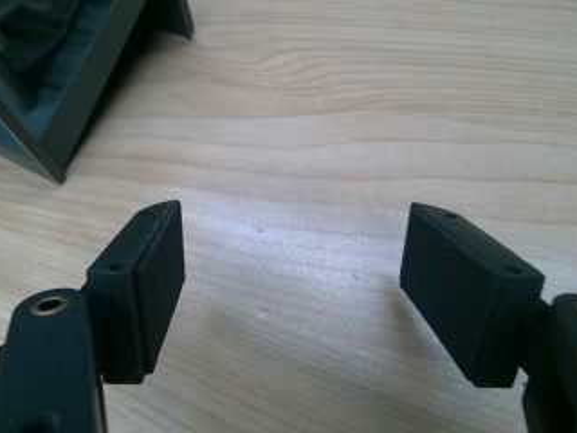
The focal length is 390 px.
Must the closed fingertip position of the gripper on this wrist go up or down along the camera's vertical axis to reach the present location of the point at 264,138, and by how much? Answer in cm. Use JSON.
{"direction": "up", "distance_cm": 3.6}

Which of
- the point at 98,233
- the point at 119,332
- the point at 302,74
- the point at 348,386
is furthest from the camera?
the point at 302,74

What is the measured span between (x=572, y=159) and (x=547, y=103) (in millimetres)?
25

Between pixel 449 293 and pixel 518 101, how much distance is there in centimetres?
10.5

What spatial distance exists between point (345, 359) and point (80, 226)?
0.324 ft

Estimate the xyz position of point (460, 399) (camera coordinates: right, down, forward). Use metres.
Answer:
(0.044, 0.047, 0.104)

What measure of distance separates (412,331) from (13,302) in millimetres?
124

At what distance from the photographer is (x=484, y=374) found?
2.87 inches

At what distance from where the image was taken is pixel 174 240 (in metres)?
0.088

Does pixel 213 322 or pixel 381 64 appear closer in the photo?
pixel 213 322

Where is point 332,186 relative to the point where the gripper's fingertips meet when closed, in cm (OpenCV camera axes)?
(1.4, -1.7, 2.3)

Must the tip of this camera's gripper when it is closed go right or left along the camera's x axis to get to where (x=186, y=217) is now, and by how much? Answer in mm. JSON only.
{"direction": "left", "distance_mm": 36}

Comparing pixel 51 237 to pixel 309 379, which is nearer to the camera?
pixel 309 379

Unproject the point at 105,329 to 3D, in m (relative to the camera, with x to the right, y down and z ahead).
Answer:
(-0.032, 0.020, 0.066)

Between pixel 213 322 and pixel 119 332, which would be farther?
pixel 213 322

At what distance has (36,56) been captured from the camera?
132mm

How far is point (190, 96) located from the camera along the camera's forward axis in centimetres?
16.1

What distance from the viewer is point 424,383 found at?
4.16 inches

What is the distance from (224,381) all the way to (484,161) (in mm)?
111

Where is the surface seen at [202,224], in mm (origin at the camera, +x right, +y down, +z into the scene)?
(-29, 3, 131)

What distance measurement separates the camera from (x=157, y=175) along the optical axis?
142 millimetres

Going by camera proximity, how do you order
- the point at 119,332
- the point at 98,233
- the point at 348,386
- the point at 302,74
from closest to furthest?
the point at 119,332
the point at 348,386
the point at 98,233
the point at 302,74

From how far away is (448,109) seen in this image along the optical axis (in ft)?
0.493

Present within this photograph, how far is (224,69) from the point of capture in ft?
0.552

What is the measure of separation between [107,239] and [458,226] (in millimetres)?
108

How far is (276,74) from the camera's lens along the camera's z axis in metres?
0.164

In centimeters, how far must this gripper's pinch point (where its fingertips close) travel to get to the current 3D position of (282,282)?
1.6
